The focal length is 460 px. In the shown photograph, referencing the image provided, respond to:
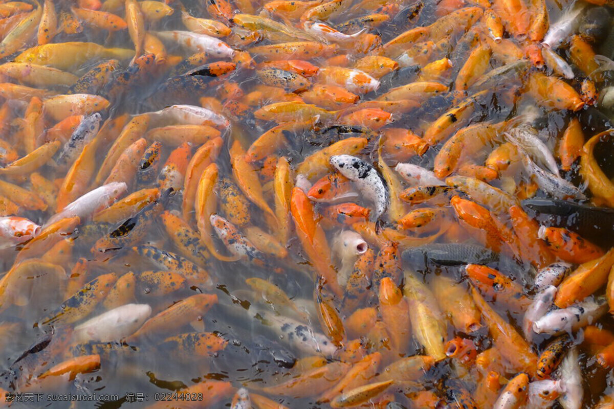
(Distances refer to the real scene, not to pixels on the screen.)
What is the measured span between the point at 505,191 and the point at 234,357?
7.26 ft

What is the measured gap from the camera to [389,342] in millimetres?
2822

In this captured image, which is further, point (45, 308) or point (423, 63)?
point (423, 63)

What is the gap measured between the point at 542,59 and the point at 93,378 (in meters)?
4.20

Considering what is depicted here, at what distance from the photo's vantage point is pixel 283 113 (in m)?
3.80

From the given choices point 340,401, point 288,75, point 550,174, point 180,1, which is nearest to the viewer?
point 340,401

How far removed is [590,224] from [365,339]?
67.2 inches

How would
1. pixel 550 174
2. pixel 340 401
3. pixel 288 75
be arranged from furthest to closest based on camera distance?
pixel 288 75 → pixel 550 174 → pixel 340 401

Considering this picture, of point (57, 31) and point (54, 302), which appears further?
point (57, 31)

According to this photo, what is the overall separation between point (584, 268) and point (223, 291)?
2349mm

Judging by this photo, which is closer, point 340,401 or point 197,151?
point 340,401

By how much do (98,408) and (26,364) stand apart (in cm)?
55

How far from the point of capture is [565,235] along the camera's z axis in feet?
9.80

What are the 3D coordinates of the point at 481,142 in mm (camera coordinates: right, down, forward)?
(1345, -476, 3545)

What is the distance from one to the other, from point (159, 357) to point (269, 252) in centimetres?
97

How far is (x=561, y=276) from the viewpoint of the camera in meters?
2.93

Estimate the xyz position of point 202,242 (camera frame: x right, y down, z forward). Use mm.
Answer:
(-747, 274, 3295)

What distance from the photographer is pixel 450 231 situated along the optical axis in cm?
322

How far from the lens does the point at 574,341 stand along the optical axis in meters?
2.77

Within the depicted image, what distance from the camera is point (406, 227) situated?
126 inches

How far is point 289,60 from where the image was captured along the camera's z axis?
13.8 feet

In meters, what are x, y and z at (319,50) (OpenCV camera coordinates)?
(0.11, -1.42, 4.24)

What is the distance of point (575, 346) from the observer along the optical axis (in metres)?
2.75
